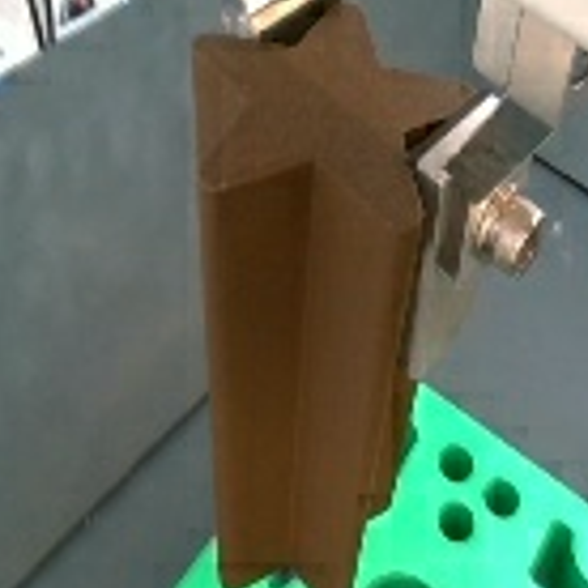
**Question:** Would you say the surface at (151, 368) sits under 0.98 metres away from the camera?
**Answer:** yes

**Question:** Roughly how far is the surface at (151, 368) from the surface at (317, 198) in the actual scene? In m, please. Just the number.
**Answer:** 0.374

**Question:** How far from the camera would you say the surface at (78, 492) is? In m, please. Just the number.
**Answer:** 0.442

